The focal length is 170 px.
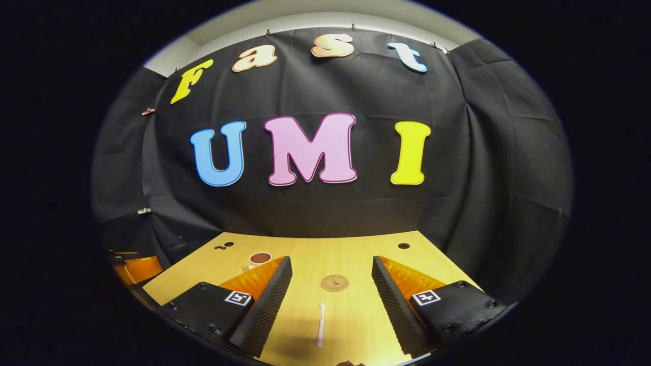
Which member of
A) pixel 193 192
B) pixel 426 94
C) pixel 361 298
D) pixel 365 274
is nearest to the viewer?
pixel 361 298

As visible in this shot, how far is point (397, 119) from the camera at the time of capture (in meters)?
0.59

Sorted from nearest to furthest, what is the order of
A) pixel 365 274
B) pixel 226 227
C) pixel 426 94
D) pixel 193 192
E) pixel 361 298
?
pixel 361 298 < pixel 365 274 < pixel 426 94 < pixel 193 192 < pixel 226 227

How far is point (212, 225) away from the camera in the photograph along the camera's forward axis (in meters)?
0.75

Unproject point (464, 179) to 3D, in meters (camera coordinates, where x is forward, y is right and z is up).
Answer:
(0.607, 0.693, 0.050)

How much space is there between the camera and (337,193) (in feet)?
2.22

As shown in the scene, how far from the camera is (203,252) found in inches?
21.36

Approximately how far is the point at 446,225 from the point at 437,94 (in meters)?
0.77

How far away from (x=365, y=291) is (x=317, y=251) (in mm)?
305

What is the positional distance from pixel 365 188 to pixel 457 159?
1.734 feet

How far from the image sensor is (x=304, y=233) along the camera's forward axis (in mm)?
754

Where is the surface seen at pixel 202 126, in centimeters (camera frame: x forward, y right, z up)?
(55.6, -59.2, 33.1)

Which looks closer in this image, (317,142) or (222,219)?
(317,142)

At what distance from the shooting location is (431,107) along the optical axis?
22.15 inches

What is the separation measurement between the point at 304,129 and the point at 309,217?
0.43 metres

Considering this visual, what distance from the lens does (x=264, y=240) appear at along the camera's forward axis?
2.458ft

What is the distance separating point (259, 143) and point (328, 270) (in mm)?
616

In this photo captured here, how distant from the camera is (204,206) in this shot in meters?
0.68

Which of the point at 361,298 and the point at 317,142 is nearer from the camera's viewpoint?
the point at 361,298

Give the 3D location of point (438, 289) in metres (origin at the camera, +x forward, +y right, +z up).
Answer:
(0.063, 0.069, -0.071)

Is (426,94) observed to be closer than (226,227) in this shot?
Yes

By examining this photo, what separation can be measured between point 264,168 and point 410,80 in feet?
2.69

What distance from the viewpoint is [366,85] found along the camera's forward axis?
0.55m
